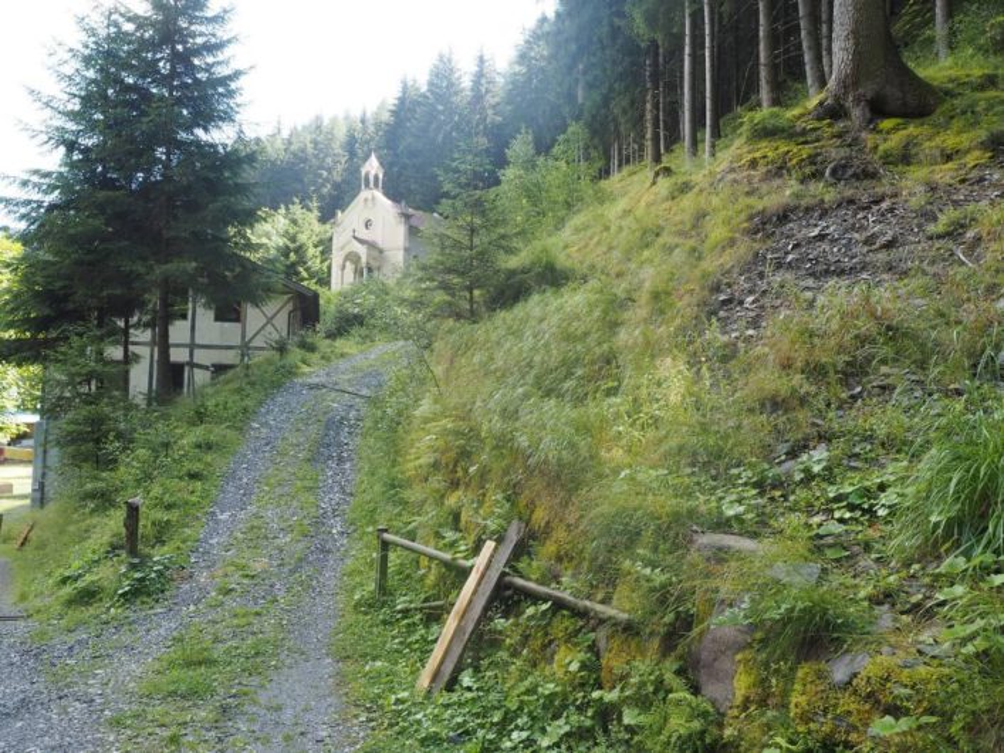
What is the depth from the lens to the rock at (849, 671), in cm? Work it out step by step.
Opposite edges: (829, 676), (869, 657)
Physical span parallel to the image plane ≈ 20.6 cm
Span in pixels = √((869 - 829)² + (676 - 657)²) = 44 px
Focal length ≈ 690 px
Depth = focal length · physical span / span in pixels = 690 · 20.6 / 44 = 323.0 cm
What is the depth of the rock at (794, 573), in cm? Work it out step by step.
Opposite edges: (768, 574), (821, 572)
Physical span parallel to the image plane ≈ 28.9 cm
Span in pixels = √((821 - 768)² + (574 - 572)²) = 53 px
Depth = focal length · physical span / span in pixels = 690 · 28.9 / 53 = 376.2 cm
